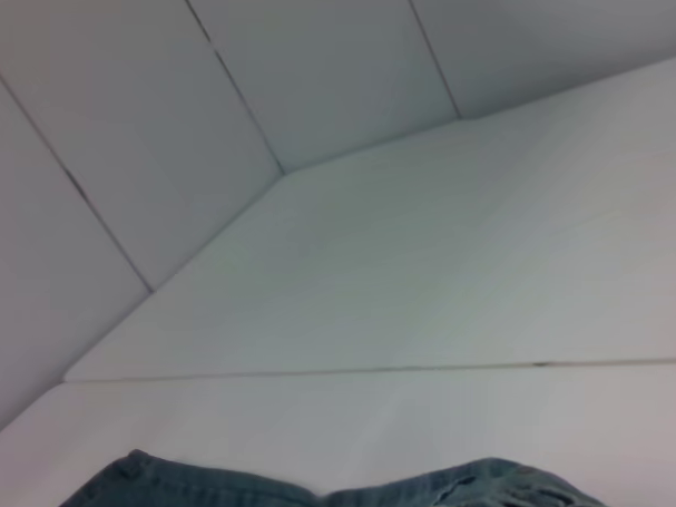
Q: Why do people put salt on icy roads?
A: Salt lowers the freezing point of water, which helps the ice melt.
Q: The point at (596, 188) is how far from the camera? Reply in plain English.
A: It's 25.9 inches away.
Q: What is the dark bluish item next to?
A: It is next to a plain white surface.
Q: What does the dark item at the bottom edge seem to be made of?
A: Fabric, possibly denim
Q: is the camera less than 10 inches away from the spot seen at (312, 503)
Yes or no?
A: no
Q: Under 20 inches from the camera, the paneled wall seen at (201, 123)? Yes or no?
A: no
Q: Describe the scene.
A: The view is mostly plain white and pale grey panels, separated by thin dark seams and meeting at angles. A dark blue-green item that looks like cloth pokes in along the bottom edge. There is little else to see.
